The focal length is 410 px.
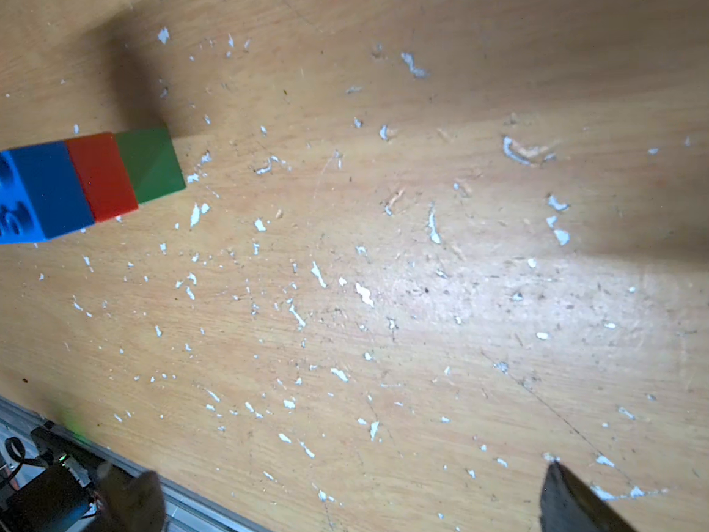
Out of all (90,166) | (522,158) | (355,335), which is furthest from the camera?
(355,335)

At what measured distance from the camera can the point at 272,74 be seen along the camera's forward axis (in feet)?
0.54

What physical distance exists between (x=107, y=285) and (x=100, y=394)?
14.0 cm

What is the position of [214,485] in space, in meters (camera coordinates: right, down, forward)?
(-0.113, 0.163, 0.329)

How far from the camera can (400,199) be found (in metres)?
0.16

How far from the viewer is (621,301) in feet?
0.44

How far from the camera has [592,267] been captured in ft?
0.44

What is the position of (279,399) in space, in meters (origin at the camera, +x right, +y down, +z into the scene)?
(-0.044, 0.073, 0.242)

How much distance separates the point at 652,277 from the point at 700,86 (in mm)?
51

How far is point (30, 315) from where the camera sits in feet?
1.29

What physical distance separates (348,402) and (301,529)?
132 millimetres

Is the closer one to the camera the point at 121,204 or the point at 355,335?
the point at 121,204

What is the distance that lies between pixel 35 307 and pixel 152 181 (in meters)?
0.28

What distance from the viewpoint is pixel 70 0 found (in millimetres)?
204

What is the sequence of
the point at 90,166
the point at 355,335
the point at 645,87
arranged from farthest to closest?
the point at 355,335, the point at 90,166, the point at 645,87

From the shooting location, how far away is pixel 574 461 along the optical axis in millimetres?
164

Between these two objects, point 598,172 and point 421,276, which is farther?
point 421,276

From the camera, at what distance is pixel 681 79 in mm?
107

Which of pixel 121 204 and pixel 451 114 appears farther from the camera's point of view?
pixel 121 204

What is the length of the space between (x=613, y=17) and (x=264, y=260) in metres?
0.16

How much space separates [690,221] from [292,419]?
206 mm

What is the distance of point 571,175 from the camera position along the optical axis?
12.7cm

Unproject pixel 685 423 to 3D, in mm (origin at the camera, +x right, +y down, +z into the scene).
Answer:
(108, 48, 139)
